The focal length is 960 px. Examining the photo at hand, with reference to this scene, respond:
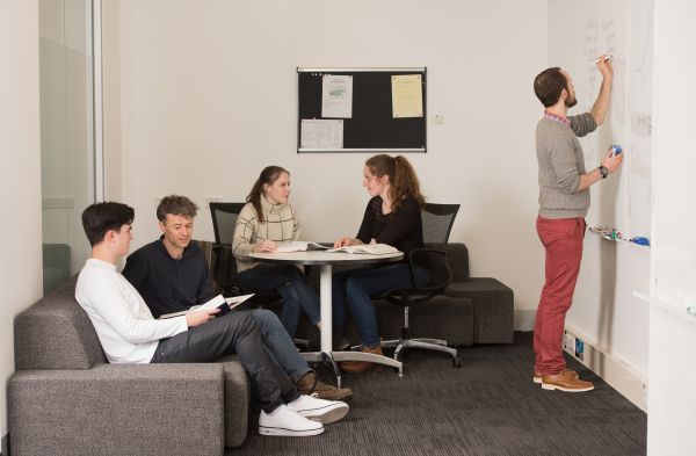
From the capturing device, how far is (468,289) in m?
6.10

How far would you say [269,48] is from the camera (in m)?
6.46

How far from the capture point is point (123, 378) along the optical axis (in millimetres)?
3568

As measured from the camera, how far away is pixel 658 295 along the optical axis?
2875 millimetres

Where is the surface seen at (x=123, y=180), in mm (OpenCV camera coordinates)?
(-1508, -320, 6441)

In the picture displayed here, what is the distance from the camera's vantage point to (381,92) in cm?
648

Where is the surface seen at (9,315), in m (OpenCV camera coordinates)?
(-1.25, 0.32, 3.55)

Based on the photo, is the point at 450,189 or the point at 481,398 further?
the point at 450,189

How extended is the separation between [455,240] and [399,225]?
1.38 m

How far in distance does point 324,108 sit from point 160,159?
45.5 inches

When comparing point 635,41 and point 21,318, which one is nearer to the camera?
point 21,318

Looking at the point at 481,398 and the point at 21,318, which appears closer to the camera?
the point at 21,318

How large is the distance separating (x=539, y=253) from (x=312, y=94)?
6.26ft

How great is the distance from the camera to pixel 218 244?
5625 millimetres

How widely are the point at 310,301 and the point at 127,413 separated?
1.90m

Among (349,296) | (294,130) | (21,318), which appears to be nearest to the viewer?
(21,318)

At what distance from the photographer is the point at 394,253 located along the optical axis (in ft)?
16.4

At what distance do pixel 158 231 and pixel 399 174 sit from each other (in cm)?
195

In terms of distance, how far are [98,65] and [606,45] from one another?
9.67ft

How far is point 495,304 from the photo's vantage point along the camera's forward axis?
6023mm

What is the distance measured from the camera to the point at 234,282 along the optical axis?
17.9ft

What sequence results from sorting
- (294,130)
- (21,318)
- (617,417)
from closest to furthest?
(21,318)
(617,417)
(294,130)

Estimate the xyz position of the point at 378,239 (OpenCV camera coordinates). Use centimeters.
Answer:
(17, 7, 538)
